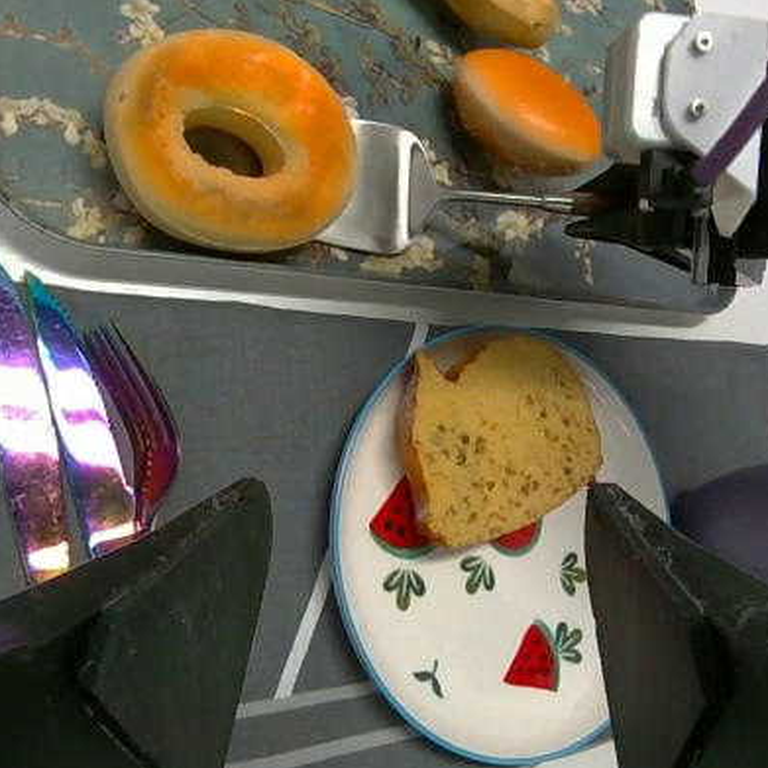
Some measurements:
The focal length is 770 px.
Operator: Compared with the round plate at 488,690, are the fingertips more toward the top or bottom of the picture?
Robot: top
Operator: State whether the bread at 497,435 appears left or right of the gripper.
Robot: right
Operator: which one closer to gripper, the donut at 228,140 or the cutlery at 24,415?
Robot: the cutlery
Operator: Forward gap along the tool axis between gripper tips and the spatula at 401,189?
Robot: ~8.7 inches
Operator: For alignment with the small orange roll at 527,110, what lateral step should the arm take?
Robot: right by 1.6 inches
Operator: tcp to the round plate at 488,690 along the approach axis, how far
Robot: ~1.7 inches
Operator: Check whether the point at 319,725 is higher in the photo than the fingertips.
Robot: no
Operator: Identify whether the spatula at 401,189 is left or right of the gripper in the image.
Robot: left
